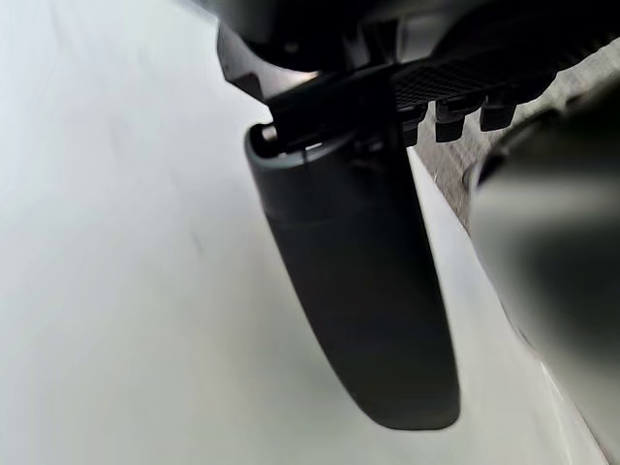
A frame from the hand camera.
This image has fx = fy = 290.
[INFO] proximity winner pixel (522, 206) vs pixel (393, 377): Pixel (393, 377)
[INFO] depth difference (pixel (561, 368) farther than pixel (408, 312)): 2.4 centimetres
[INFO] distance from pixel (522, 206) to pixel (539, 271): 2.6 centimetres
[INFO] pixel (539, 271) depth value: 7.4 centimetres
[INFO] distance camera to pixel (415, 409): 6.5 centimetres
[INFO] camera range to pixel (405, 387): 6.2 centimetres
